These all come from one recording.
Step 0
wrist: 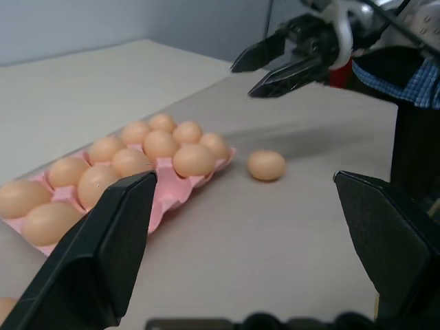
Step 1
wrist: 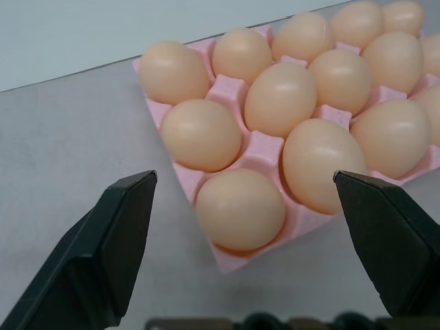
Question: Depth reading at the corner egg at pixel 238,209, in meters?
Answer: ~0.121 m.

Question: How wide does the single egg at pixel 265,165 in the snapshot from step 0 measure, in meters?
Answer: ~0.048 m.

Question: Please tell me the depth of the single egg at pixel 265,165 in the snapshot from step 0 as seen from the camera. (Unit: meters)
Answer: ~0.325 m.

